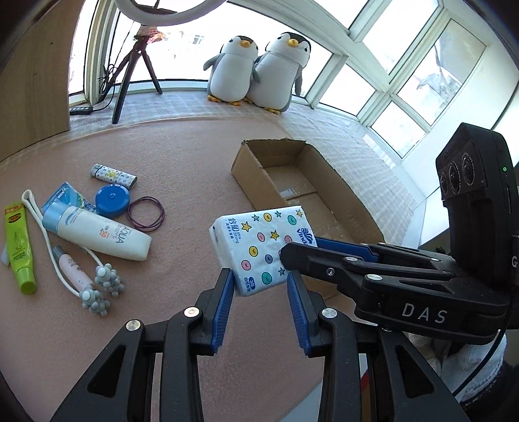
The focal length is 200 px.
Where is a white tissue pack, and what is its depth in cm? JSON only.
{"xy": [249, 241], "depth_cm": 12.7}
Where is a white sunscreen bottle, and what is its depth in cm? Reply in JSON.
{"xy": [110, 241], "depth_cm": 16.2}
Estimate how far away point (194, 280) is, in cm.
20.8
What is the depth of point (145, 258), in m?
0.184
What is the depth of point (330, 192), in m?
0.372
